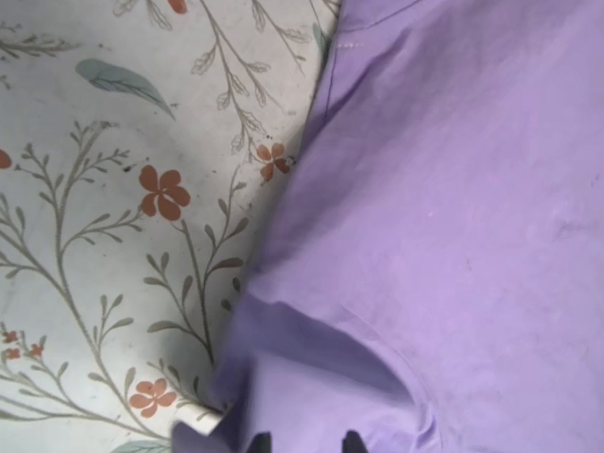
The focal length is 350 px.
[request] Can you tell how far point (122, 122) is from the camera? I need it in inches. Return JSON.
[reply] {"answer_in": 5.1}
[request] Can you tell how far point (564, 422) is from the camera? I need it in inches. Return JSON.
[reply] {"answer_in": 10.6}
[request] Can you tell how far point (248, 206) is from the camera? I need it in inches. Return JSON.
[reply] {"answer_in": 5.9}
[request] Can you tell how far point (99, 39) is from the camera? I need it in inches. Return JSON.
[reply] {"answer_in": 4.9}
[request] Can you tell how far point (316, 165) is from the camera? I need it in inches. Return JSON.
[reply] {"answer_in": 6.3}
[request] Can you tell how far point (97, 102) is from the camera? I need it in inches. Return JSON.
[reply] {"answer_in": 4.9}
